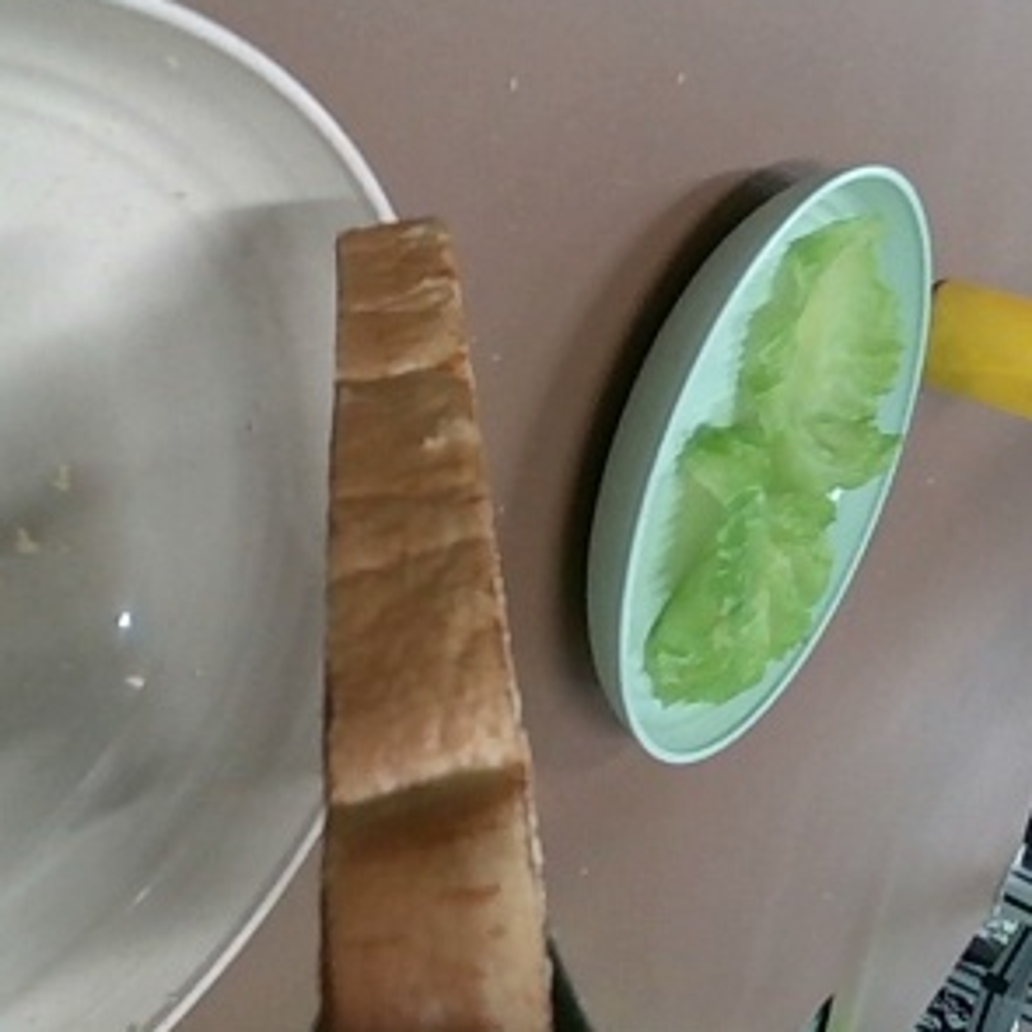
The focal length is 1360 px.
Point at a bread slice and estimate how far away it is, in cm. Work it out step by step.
Location: (435, 911)
Opposite edges: (326, 769), (525, 752)
Size in pixels = sqrt((525 - 326)^2 + (769 - 752)^2) = 200 px
True size: about 1.8 cm
Distance = focal length * true size / size in pixels = 1360 * 1.8 / 200 = 12.2 cm
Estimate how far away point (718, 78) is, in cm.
37.3
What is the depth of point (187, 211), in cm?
22.6
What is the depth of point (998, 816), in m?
1.291
